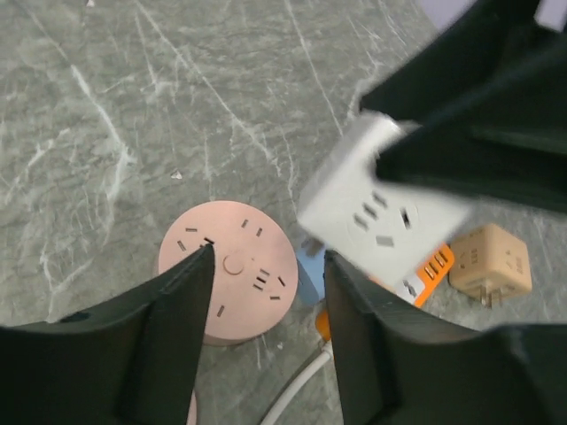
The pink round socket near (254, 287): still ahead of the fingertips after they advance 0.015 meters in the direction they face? yes
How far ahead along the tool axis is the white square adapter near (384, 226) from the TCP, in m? 0.010
